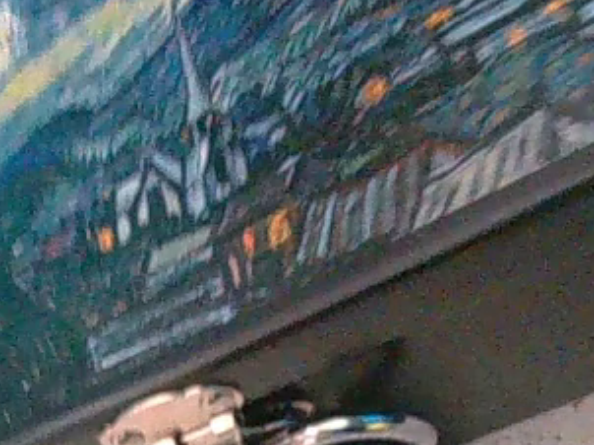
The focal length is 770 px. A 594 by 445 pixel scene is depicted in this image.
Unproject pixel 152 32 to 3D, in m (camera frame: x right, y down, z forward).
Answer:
(-0.025, -0.033, 0.138)

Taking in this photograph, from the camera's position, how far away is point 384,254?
96 millimetres

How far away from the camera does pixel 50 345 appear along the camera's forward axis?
0.389ft

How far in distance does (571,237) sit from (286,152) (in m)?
0.04

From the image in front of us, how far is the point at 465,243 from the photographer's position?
93 millimetres

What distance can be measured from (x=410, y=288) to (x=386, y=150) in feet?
0.06

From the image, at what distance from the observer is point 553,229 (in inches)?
3.68

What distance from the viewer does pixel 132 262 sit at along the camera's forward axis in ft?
0.38

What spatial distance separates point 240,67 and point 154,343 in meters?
0.04

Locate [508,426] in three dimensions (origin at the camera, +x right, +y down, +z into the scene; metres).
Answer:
(0.046, 0.044, 0.162)

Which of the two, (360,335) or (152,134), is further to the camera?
(152,134)

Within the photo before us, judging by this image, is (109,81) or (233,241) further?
(109,81)

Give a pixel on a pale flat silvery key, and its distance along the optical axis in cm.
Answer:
(170, 420), 11.1 cm

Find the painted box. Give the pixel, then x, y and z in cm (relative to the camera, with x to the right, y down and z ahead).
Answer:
(358,8), at (0.9, -3.2, 11.5)

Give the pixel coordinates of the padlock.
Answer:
[343, 440]

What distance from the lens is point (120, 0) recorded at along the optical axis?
0.15 metres

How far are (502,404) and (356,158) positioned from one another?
0.225ft

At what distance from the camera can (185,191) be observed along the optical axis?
0.385 feet

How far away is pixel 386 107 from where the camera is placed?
0.344 ft
